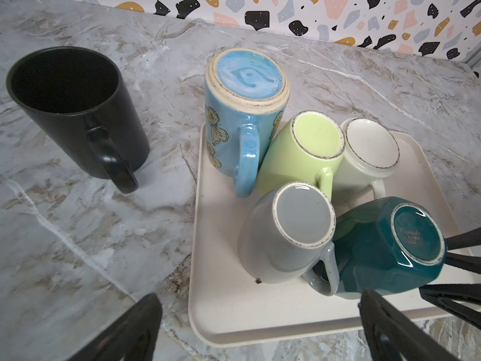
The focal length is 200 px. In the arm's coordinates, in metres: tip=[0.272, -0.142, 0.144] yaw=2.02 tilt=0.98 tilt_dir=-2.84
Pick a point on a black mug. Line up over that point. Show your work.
Black mug: at (65, 84)
Spot straight below the gripper: (233, 304)
Error right in the picture ≈ -0.186 m
Error up in the picture ≈ 0.182 m
Picture right, in the arm's axes = (cos(yaw), sin(yaw)) = (cos(2.02), sin(2.02)) = (-0.434, 0.901)
Picture up, in the arm's axes = (-sin(yaw), cos(yaw)) = (-0.901, -0.434)
Move = error right * picture right + error up * picture up = -0.186 * (-0.434, 0.901) + 0.182 * (-0.901, -0.434) = (-0.083, -0.247) m
Goal = tip + move = (0.272, -0.142) + (-0.083, -0.247) = (0.189, -0.389) m
Distance to move = sqrt((-0.083)^2 + (-0.247)^2) = 0.261 m
Lined up before the move (within 0.02 m)? 0.261 >= 0.02, so no
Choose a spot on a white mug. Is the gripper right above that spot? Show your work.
White mug: at (370, 161)
Spot straight below the gripper: (233, 304)
Error right in the picture ≈ 0.134 m
Error up in the picture ≈ 0.130 m
Picture right, in the arm's axes = (cos(yaw), sin(yaw)) = (cos(2.02), sin(2.02)) = (-0.434, 0.901)
Picture up, in the arm's axes = (-sin(yaw), cos(yaw)) = (-0.901, -0.434)
Move = error right * picture right + error up * picture up = 0.134 * (-0.434, 0.901) + 0.130 * (-0.901, -0.434) = (-0.175, 0.064) m
Goal = tip + move = (0.272, -0.142) + (-0.175, 0.064) = (0.097, -0.078) m
Distance to move = sqrt((-0.175)^2 + 0.064^2) = 0.186 m
Lined up (within 0.02 m)? 0.186 >= 0.02, so no
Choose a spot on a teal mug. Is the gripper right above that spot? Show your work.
Teal mug: at (390, 251)
Spot straight below the gripper: (233, 304)
Error right in the picture ≈ 0.106 m
Error up in the picture ≈ 0.032 m
Picture right, in the arm's axes = (cos(yaw), sin(yaw)) = (cos(2.02), sin(2.02)) = (-0.434, 0.901)
Picture up, in the arm's axes = (-sin(yaw), cos(yaw)) = (-0.901, -0.434)
Move = error right * picture right + error up * picture up = 0.106 * (-0.434, 0.901) + 0.032 * (-0.901, -0.434) = (-0.075, 0.082) m
Goal = tip + move = (0.272, -0.142) + (-0.075, 0.082) = (0.197, -0.060) m
Distance to move = sqrt((-0.075)^2 + 0.082^2) = 0.111 m
Lined up (within 0.02 m)? 0.111 >= 0.02, so no
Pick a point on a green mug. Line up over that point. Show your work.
Green mug: at (304, 155)
Spot straight below the gripper: (233, 304)
Error right in the picture ≈ 0.045 m
Error up in the picture ≈ 0.108 m
Picture right, in the arm's axes = (cos(yaw), sin(yaw)) = (cos(2.02), sin(2.02)) = (-0.434, 0.901)
Picture up, in the arm's axes = (-sin(yaw), cos(yaw)) = (-0.901, -0.434)
Move = error right * picture right + error up * picture up = 0.045 * (-0.434, 0.901) + 0.108 * (-0.901, -0.434) = (-0.117, -0.006) m
Goal = tip + move = (0.272, -0.142) + (-0.117, -0.006) = (0.155, -0.148) m
Distance to move = sqrt((-0.117)^2 + (-0.006)^2) = 0.117 m
Lined up before the move (within 0.02 m)? 0.117 >= 0.02, so no
